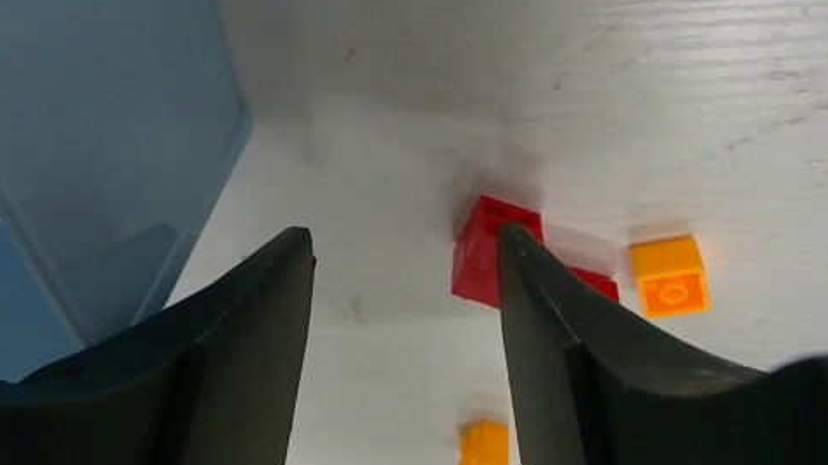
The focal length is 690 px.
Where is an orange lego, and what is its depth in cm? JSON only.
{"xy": [669, 270], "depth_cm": 16.0}
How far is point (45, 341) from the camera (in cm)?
10.4
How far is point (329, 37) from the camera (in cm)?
14.2
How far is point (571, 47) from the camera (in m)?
0.14
